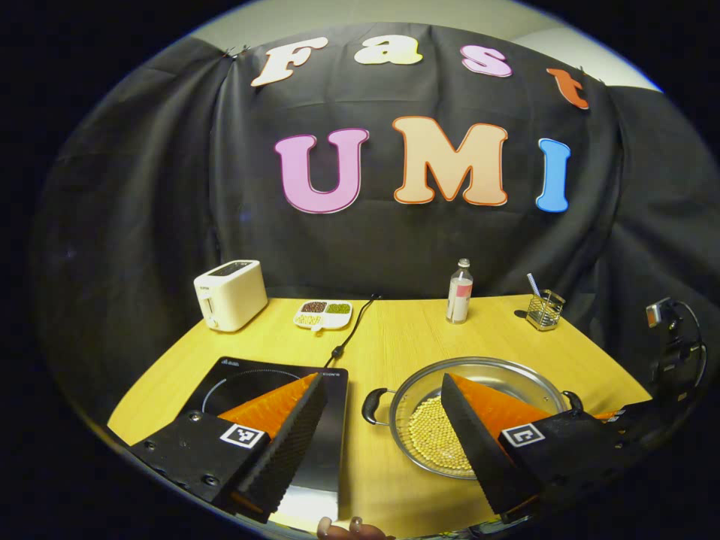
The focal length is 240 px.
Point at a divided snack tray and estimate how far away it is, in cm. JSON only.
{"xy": [323, 314], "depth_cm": 63.5}
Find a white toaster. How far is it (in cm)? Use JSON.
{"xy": [230, 295], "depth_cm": 51.2}
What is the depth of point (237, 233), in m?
0.73
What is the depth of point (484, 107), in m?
0.51
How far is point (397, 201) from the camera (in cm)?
66.1
